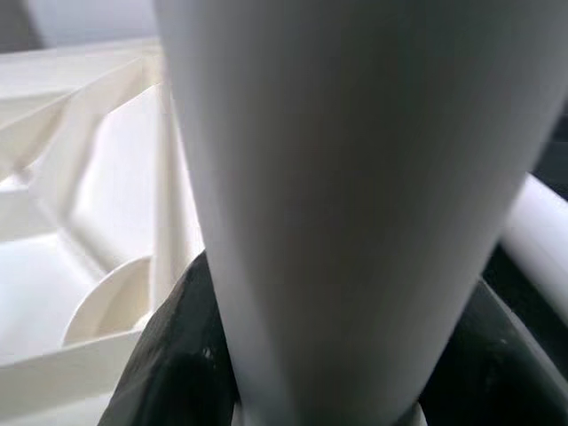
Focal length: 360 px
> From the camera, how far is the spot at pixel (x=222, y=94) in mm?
45 mm
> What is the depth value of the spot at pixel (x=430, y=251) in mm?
54 mm
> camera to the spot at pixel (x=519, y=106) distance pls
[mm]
45 mm
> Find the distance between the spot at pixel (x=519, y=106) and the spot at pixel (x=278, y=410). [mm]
59 mm
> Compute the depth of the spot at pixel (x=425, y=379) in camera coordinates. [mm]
61 mm
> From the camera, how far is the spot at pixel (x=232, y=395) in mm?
63 mm
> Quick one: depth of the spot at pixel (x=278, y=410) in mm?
62 mm
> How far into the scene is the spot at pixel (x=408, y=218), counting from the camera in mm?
51 mm
